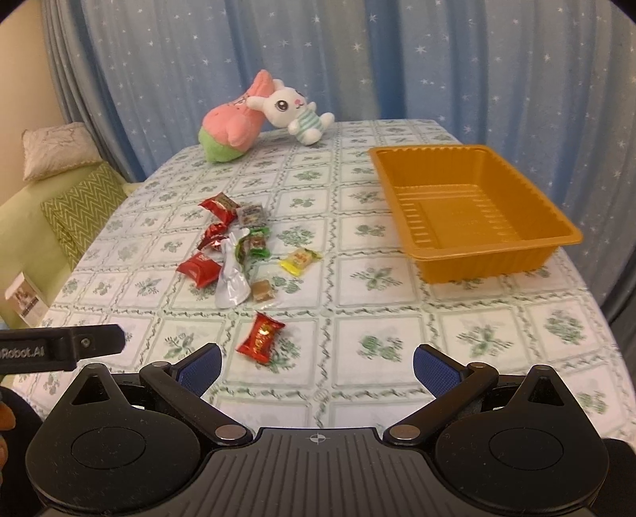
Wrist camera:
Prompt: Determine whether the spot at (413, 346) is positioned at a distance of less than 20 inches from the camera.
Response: Yes.

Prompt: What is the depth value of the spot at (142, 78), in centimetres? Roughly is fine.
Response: 90 centimetres.

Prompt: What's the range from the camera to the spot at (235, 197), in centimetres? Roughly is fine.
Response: 50 centimetres.

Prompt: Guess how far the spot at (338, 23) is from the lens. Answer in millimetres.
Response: 579 millimetres.

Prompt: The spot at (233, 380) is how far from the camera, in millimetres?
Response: 249 millimetres.

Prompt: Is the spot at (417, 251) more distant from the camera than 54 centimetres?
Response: No.

